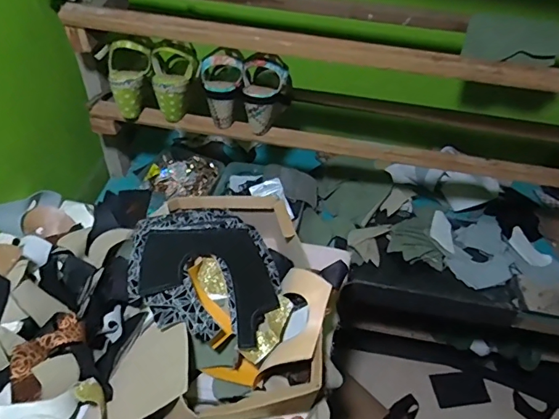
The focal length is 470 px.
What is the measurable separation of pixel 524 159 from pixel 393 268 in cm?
42.4

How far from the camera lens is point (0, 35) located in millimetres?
778

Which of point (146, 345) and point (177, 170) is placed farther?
point (177, 170)

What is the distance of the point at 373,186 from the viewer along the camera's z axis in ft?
3.654

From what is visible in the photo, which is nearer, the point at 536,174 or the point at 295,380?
the point at 295,380

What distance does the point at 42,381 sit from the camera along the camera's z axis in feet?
1.955

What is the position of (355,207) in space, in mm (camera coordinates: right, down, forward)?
(183, -4, 1116)

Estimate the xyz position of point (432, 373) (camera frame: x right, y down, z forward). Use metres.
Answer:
(0.500, 0.537, 1.527)

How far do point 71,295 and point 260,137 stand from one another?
442mm

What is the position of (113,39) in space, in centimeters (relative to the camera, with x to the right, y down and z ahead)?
(-30.2, -30.9, 84.9)

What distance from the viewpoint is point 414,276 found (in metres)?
1.002

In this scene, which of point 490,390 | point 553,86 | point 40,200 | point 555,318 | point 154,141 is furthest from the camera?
point 490,390

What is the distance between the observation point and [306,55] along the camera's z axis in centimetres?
77.9

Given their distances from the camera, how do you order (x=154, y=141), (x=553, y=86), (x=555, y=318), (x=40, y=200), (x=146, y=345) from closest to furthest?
(x=146, y=345) < (x=553, y=86) < (x=40, y=200) < (x=555, y=318) < (x=154, y=141)

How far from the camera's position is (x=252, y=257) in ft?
2.341

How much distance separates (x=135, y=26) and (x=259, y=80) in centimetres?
32.5

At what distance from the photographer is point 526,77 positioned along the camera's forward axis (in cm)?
74.9

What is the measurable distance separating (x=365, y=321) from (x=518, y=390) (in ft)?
1.949

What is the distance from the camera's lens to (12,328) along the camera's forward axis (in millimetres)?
636

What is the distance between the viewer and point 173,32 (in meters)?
0.797

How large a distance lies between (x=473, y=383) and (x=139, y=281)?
1.290 m

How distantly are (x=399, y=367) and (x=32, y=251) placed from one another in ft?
3.945

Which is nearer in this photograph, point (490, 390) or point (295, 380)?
point (295, 380)
